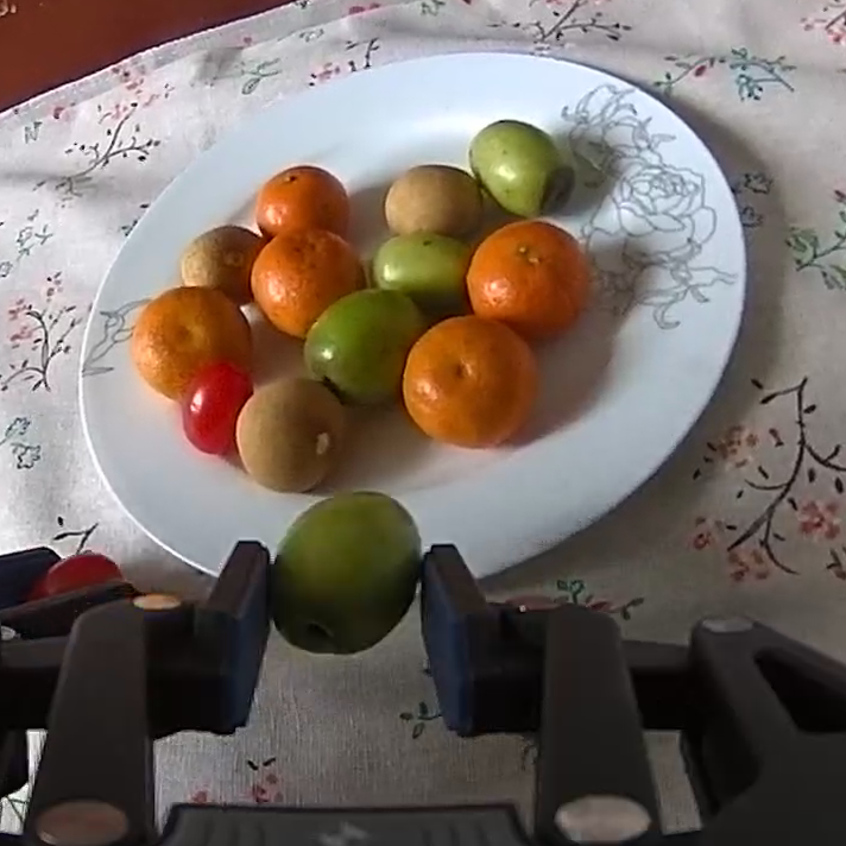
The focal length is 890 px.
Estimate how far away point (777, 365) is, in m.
0.206
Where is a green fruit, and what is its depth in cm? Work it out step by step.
Location: (348, 586)
Endpoints: (347, 496), (347, 655)
Size in the image = 655 - 496 = 159 px
Physical size: about 2.5 cm
Distance = focal length * physical size / size in the image = 890 * 2.5 / 159 = 14.0 cm
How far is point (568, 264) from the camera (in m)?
0.221
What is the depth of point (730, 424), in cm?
20.3
